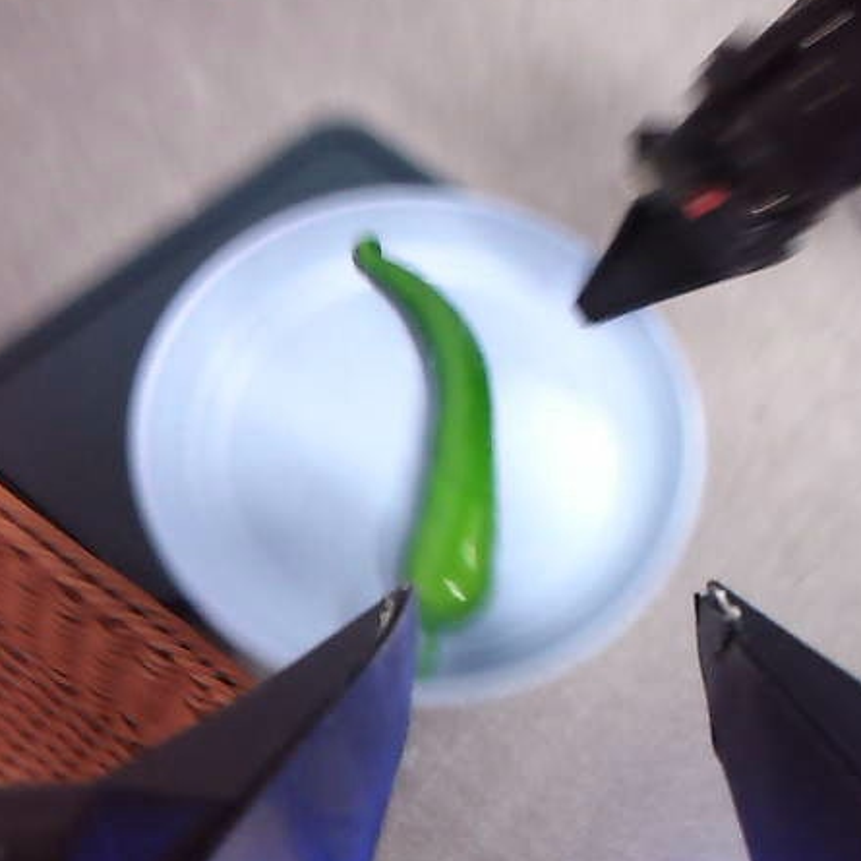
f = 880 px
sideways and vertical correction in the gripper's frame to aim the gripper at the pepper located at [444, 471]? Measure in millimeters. Left by 46 millimeters / down by 61 millimeters.
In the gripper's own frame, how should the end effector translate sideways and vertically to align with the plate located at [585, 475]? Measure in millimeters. Right by 11 millimeters / down by 93 millimeters.
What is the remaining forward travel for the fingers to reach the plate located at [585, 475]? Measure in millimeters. ~281 millimeters.
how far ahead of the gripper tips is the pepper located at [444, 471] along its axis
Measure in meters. ~0.209 meters.
